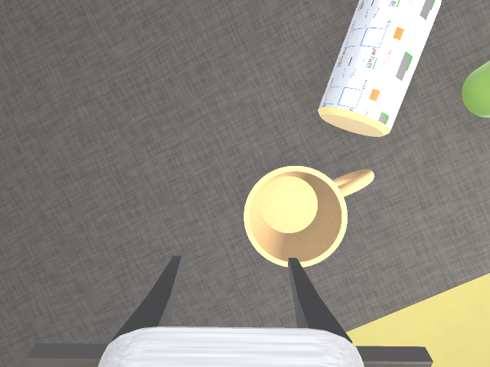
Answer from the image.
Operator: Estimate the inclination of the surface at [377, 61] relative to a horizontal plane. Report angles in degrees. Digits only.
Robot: 10
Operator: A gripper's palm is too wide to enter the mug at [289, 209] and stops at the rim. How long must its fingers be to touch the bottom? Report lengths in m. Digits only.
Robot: 0.078
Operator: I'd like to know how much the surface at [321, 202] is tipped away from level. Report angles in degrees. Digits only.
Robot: 79
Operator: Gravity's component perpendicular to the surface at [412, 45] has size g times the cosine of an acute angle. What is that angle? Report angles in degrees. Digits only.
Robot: 31
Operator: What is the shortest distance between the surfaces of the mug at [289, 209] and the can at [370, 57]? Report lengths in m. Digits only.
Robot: 0.033
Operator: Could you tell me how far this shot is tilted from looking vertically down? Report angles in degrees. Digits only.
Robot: 5
